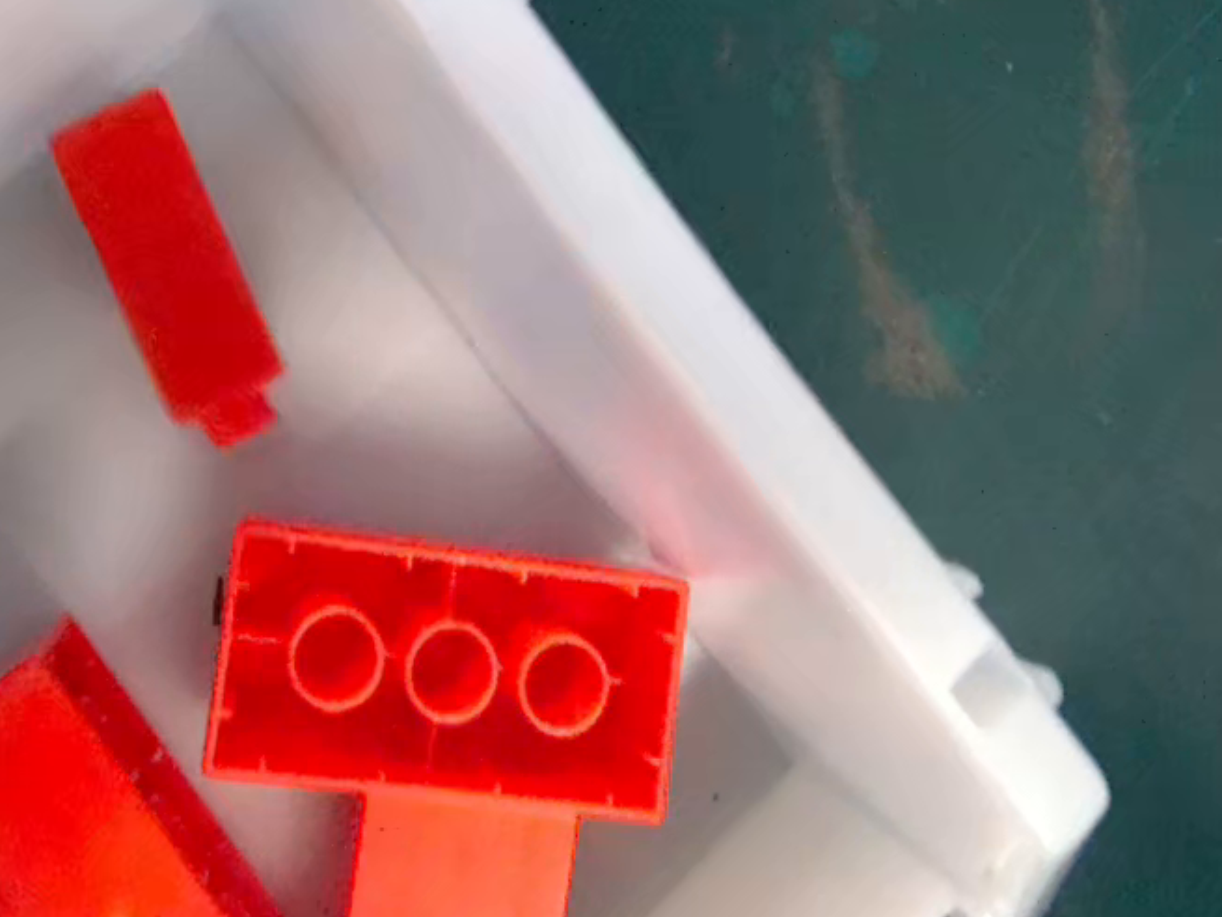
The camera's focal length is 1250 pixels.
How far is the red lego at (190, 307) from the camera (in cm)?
16.5
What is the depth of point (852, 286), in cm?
20.6
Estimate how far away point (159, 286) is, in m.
0.173
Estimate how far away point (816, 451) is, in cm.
12.5
